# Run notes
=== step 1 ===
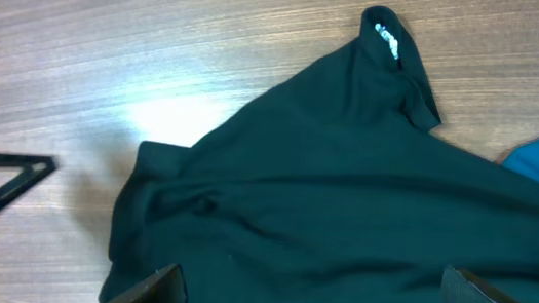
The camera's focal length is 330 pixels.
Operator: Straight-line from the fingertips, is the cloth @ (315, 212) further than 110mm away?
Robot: Yes
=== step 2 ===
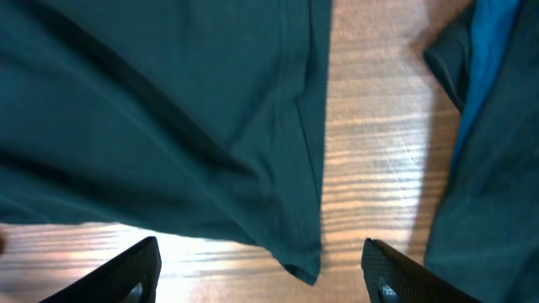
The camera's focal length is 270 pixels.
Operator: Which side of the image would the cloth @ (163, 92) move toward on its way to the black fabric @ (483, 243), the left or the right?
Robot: Right
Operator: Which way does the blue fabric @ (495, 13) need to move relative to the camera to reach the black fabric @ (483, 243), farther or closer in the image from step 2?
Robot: Farther
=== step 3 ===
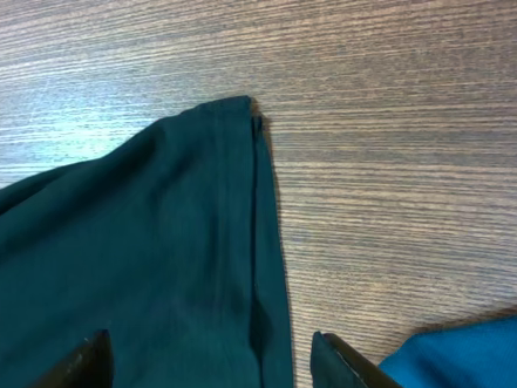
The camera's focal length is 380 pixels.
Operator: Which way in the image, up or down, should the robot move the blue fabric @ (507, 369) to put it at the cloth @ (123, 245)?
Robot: Up
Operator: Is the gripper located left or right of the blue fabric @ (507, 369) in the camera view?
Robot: Left
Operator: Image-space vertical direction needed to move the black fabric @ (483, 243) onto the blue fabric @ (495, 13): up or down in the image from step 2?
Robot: Up
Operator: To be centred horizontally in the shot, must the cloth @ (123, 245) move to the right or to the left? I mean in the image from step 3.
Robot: Right
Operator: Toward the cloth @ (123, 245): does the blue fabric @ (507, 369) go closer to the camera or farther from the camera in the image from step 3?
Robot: Farther
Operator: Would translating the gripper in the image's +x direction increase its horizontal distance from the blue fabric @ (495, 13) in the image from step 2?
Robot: No
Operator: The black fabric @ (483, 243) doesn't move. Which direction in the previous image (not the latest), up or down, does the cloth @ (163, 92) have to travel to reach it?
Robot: Down
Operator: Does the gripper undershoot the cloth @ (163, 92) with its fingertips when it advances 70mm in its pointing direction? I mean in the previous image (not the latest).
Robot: Yes
